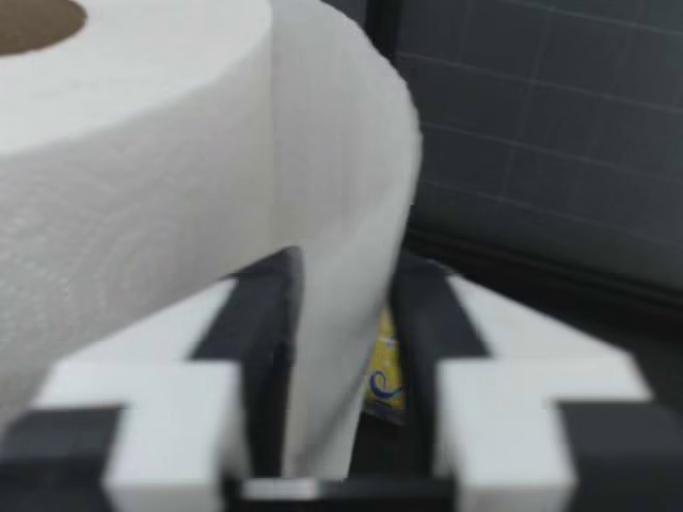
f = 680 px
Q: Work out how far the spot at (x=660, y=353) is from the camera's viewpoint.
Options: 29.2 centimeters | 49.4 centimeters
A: 49.4 centimeters
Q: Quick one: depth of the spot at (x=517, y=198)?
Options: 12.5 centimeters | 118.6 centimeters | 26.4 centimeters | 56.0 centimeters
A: 56.0 centimeters
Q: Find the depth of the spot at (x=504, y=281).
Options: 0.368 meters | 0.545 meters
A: 0.545 meters
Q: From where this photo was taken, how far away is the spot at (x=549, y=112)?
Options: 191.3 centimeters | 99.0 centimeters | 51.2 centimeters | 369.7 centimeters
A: 51.2 centimeters
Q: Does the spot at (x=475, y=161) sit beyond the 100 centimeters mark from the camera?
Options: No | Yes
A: No
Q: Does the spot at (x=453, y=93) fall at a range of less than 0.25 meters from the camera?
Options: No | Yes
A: No
